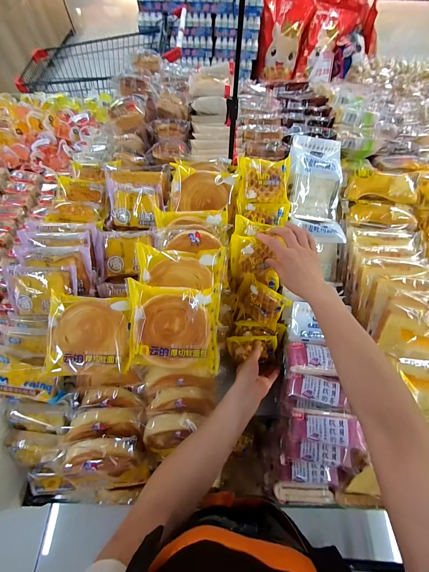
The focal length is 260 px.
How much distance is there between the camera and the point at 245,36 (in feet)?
5.982

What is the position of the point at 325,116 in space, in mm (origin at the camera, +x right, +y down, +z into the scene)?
(292, -446, 682)

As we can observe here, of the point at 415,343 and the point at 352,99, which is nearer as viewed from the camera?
the point at 415,343

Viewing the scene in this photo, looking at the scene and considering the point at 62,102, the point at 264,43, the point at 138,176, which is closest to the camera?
the point at 138,176

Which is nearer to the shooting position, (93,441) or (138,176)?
(93,441)

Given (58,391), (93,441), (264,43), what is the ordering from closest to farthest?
(93,441) → (58,391) → (264,43)

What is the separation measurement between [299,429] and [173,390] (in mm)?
240

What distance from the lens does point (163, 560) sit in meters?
0.224

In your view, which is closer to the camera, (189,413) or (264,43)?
(189,413)

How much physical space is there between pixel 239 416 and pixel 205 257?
10.92 inches

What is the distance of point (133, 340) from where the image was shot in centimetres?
43.9

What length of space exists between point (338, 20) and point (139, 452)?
2853 millimetres

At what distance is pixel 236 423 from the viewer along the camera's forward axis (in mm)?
406

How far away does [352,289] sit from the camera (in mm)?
534

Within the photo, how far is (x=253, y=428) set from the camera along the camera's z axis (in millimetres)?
617

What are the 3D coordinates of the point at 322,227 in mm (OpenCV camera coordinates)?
(235, -127, 560)

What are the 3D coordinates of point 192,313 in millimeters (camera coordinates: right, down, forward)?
(-38, 47, 442)

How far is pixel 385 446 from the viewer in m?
0.281

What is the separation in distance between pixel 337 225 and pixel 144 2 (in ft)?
6.716

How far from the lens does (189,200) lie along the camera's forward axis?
1.858 feet

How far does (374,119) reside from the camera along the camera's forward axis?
0.648 metres

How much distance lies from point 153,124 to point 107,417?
70.2cm

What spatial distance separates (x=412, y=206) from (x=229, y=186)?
41.8cm
